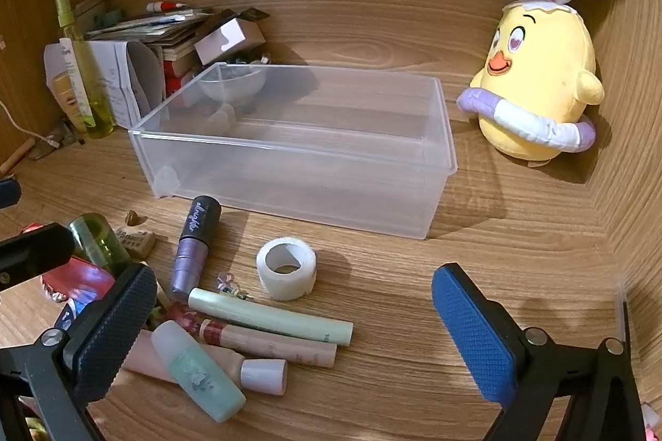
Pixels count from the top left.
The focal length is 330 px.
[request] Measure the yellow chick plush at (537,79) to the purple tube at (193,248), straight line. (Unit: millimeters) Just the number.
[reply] 327
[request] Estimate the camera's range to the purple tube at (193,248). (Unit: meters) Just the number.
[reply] 0.225
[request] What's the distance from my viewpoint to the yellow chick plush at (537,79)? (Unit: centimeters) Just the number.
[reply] 22.7
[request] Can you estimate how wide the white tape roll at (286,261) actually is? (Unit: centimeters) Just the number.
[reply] 3.8
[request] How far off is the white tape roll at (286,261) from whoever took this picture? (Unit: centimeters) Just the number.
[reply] 23.2
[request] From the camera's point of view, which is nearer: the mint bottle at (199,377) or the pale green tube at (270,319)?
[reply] mint bottle
